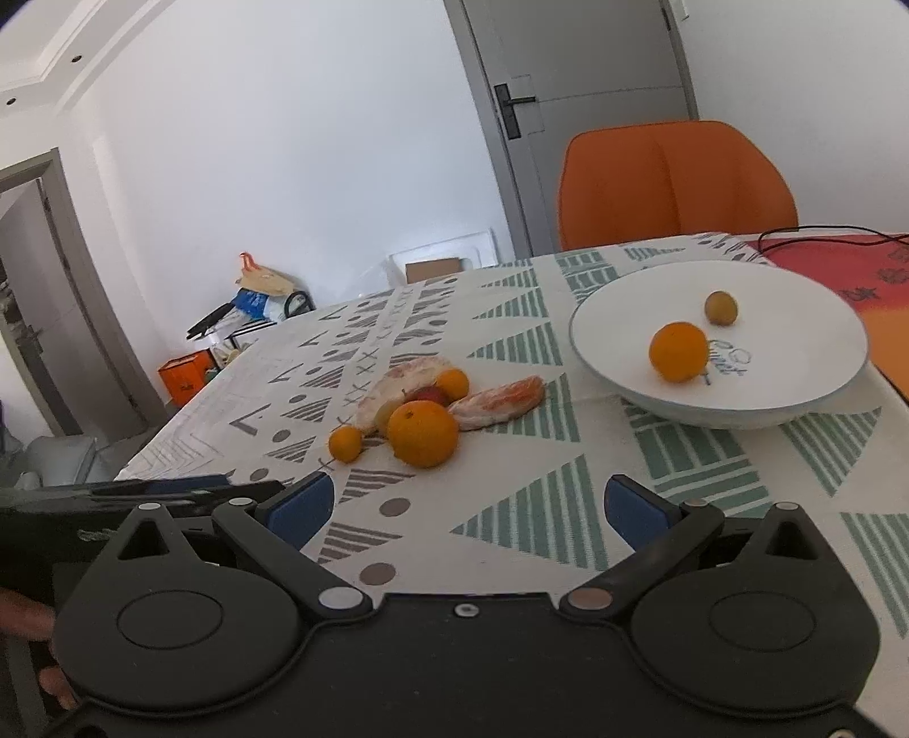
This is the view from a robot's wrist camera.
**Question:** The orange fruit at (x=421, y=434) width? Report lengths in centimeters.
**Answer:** To grasp the orange fruit at (x=421, y=434), the gripper must open about 4.2 cm.

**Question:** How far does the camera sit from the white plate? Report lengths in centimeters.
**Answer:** The distance between the lens and the white plate is 22.9 cm.

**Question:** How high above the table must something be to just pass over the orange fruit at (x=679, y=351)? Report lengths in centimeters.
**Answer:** Measured up from the table, the highest point of the orange fruit at (x=679, y=351) is at 3.5 cm.

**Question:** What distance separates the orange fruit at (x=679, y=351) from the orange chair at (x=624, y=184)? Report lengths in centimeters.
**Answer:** The orange fruit at (x=679, y=351) and the orange chair at (x=624, y=184) sit about 58.1 cm from each other.

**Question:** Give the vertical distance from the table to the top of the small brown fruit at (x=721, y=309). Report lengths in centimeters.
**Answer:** Measured up from the table, the highest point of the small brown fruit at (x=721, y=309) is at 2.7 cm.

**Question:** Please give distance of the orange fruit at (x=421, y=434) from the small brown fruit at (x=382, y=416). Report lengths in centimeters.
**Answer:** The distance separating the orange fruit at (x=421, y=434) and the small brown fruit at (x=382, y=416) is roughly 5.6 cm.

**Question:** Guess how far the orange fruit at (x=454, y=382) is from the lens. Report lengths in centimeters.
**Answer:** Seen from the camera, the orange fruit at (x=454, y=382) lies at a depth of 29.8 cm.

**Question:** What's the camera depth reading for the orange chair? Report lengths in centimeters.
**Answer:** The camera is separated from the orange chair by 68.4 cm.

